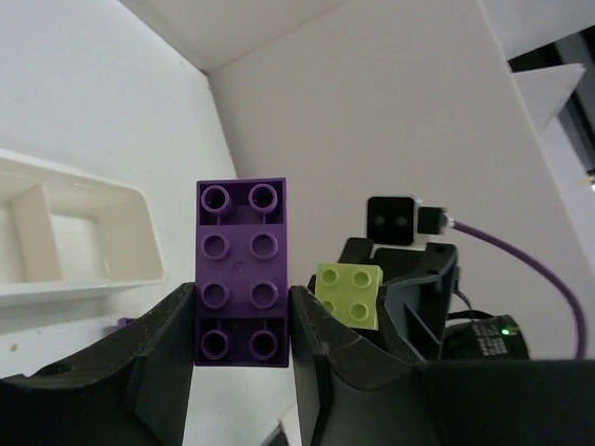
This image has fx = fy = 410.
After a left-right flip of the image, is the purple two-by-four brick at (241,223) to the right or left of the small lime yellow-green brick at (347,289)?
Answer:
Right.
From the camera's view, the small lime yellow-green brick at (347,289) is on which side of the purple two-by-four brick at (241,223): left or right?
Answer:
Right.
